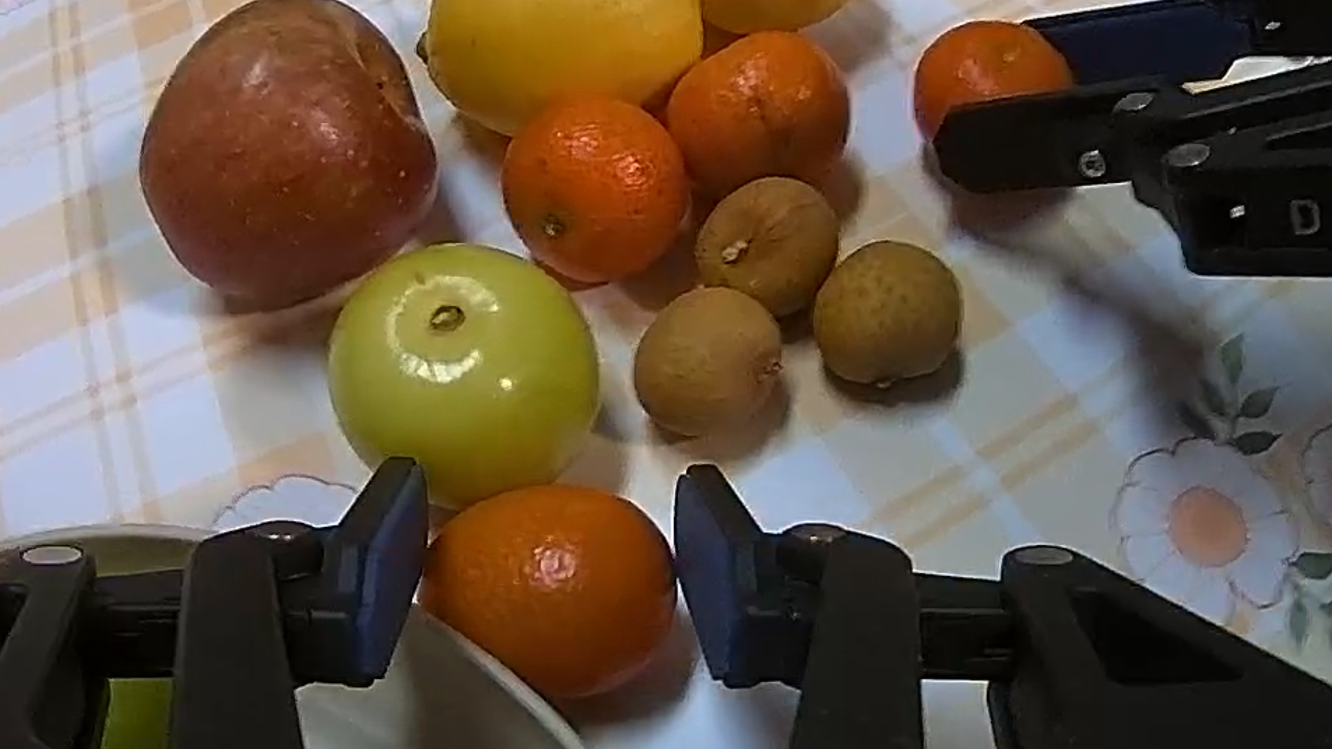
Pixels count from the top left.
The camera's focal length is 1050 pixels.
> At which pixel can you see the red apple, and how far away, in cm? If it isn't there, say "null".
column 287, row 146, 19 cm
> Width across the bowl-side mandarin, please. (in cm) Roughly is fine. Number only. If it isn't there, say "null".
4
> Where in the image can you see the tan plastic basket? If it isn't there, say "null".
null
